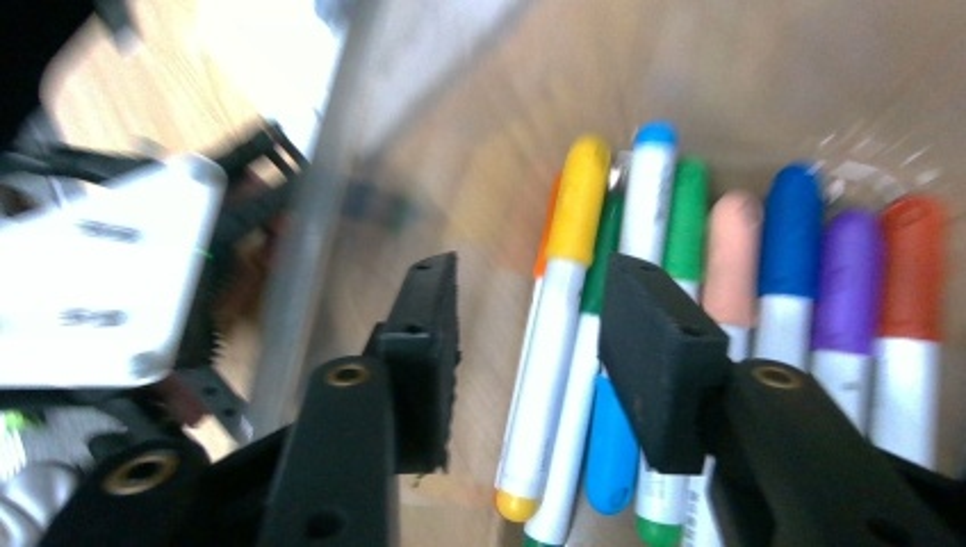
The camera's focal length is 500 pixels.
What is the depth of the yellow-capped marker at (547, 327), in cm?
17.9
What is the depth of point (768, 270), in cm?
16.3
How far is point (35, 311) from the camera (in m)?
0.116
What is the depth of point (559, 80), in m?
0.224
